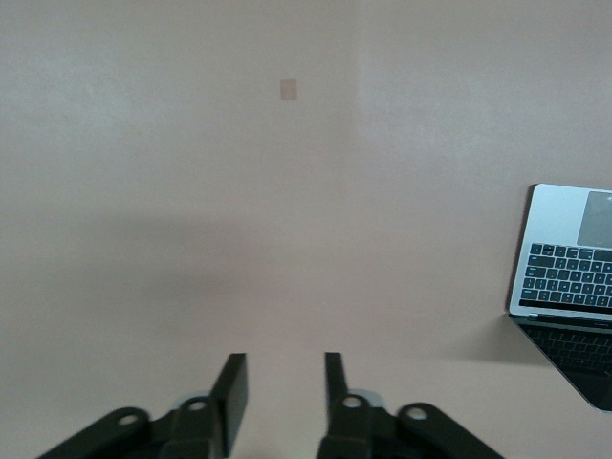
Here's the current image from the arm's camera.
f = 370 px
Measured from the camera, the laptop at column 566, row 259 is 57cm away.
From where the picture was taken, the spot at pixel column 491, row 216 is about 57cm away.
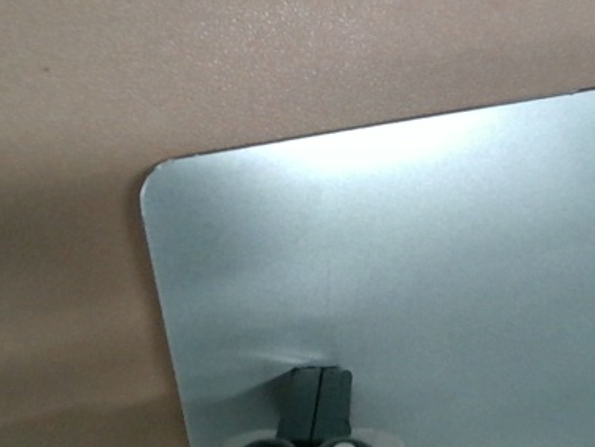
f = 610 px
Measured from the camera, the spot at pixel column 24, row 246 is 15cm away.
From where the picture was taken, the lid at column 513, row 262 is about 17cm away.
